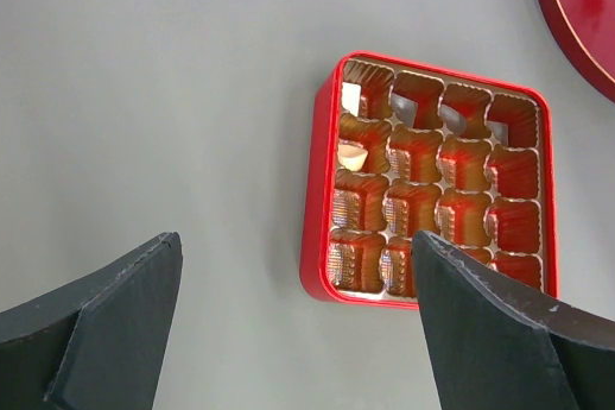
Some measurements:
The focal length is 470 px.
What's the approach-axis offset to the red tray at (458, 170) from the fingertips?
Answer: 18.5 cm
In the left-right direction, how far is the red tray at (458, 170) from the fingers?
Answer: right 14.0 cm
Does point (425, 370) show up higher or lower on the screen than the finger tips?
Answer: lower
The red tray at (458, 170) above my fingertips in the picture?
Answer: yes
